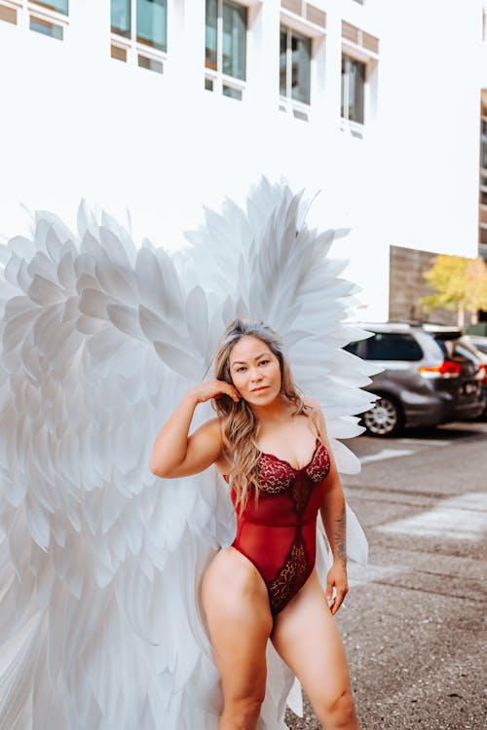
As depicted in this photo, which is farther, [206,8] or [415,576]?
[206,8]

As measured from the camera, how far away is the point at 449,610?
17.0 ft

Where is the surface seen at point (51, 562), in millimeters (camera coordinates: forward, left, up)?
(2488, 536, -549)

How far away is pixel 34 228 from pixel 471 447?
418 inches

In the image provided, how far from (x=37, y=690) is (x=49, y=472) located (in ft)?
2.12

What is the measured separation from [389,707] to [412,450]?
8.24 metres

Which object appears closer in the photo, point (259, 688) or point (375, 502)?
point (259, 688)

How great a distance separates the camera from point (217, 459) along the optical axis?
8.30 feet

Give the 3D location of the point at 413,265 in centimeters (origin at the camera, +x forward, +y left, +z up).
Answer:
(3072, -585, 343)

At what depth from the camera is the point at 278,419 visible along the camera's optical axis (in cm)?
256

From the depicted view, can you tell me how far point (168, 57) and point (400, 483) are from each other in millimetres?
7247

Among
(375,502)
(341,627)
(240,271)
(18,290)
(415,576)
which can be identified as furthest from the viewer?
(375,502)

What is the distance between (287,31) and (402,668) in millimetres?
14414

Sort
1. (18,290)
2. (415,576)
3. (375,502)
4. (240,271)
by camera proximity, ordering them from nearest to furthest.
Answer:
1. (18,290)
2. (240,271)
3. (415,576)
4. (375,502)

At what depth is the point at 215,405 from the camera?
2.53 meters

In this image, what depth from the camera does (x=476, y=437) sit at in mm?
13430

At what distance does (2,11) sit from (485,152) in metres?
24.5

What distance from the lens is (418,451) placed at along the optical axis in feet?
38.9

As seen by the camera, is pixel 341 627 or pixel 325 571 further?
pixel 341 627

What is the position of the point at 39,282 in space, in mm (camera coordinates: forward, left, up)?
(2309, 527, 213)

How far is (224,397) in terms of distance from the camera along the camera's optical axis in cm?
253

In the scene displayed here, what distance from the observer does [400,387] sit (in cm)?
1299

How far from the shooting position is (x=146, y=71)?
12570 millimetres
